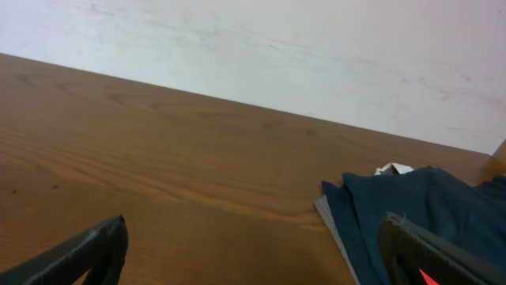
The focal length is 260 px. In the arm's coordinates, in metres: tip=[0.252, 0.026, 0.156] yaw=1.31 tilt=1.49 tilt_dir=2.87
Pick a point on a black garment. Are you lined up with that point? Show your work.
Black garment: at (457, 210)
Where the gripper would land if lowered straight down: below the picture
Offset right in the picture ≈ 0.273 m
Offset up in the picture ≈ 0.167 m
Picture right, in the arm's axes = (cos(yaw), sin(yaw)) = (cos(1.31), sin(1.31)) = (0.258, 0.966)
Picture up, in the arm's axes = (-sin(yaw), cos(yaw)) = (-0.966, 0.258)
Move = offset right × picture right + offset up × picture up = 0.273 × (0.258, 0.966) + 0.167 × (-0.966, 0.258) = (-0.091, 0.307) m
New position = tip + move = (0.252, 0.026) + (-0.091, 0.307) = (0.161, 0.333) m
Distance to move = √((-0.091)² + 0.307²) = 0.320 m
Lined up (within 0.02 m)? 0.320 ≥ 0.02, so no
